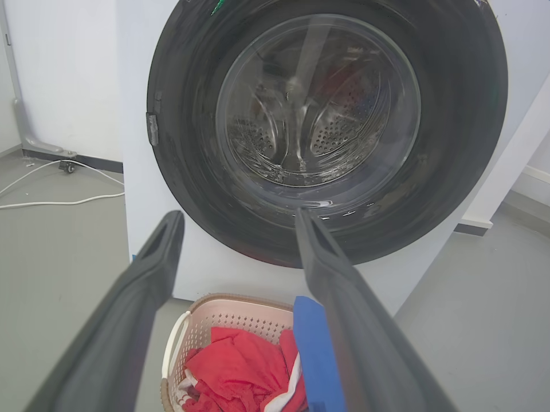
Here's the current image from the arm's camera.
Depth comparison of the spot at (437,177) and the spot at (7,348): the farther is the spot at (7,348).
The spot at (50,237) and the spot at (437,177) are 96.6 cm apart.
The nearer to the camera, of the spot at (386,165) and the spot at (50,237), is the spot at (386,165).
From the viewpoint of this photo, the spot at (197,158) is 43.8 cm away.
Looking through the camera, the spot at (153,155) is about 45.8 cm away.
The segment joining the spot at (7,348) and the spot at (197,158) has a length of 54.8 cm.
